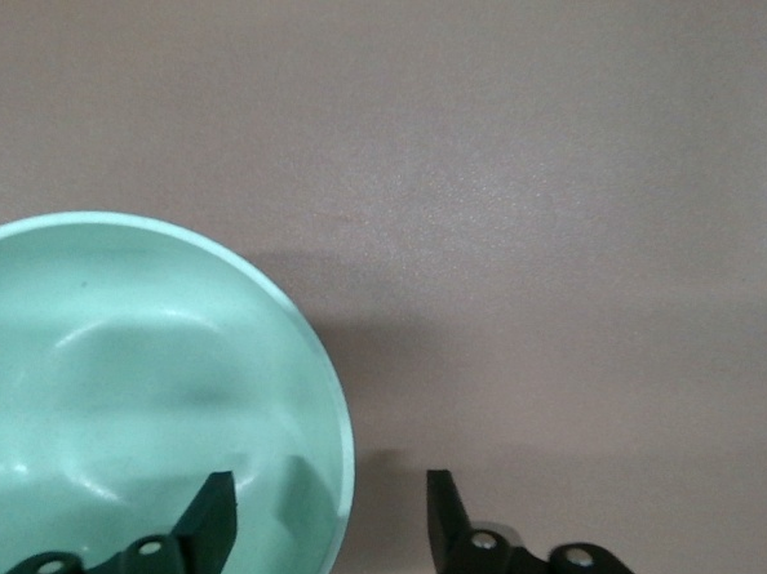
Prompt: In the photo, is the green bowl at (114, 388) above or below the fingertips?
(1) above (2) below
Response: 1

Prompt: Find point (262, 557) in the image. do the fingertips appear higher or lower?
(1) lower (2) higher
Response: 2

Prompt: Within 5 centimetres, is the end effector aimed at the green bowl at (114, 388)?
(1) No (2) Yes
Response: 1

